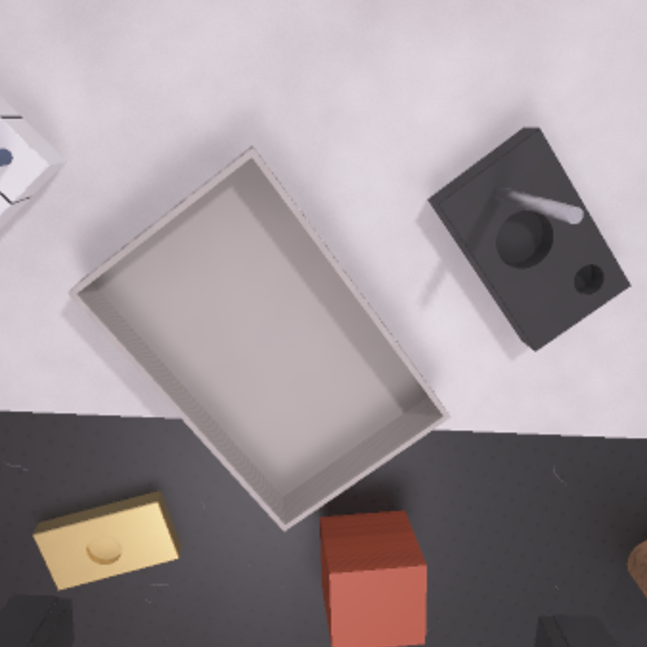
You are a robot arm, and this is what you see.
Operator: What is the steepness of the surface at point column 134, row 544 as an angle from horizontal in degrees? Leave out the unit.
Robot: 0
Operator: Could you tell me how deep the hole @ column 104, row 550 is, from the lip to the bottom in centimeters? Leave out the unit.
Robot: 0.4
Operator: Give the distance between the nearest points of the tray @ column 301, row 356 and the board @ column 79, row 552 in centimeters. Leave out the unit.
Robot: 4.3
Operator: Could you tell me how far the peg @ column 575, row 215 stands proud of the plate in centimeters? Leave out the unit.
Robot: 6.8
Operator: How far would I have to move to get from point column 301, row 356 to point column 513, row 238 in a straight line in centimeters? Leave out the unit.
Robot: 10.9
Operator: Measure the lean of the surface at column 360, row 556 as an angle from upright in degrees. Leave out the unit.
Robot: 0
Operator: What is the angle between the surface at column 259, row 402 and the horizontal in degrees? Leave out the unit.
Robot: 0
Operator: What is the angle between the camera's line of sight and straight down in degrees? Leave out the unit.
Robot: 18
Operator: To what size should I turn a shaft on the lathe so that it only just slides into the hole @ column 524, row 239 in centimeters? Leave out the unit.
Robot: 2.5
